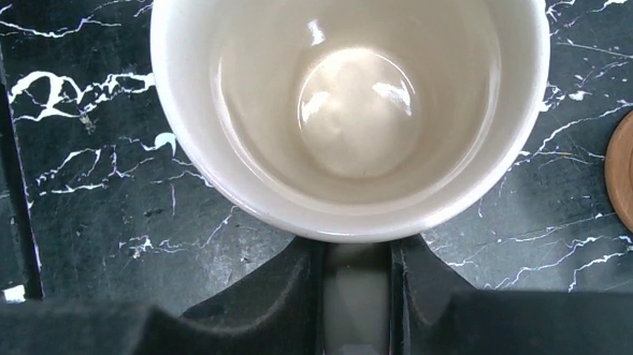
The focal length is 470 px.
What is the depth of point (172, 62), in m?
0.105
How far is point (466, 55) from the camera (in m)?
0.133
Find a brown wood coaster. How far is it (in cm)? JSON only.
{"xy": [632, 176], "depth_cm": 25.7}
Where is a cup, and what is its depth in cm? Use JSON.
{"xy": [353, 69], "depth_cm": 15.4}
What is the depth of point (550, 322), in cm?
3.2
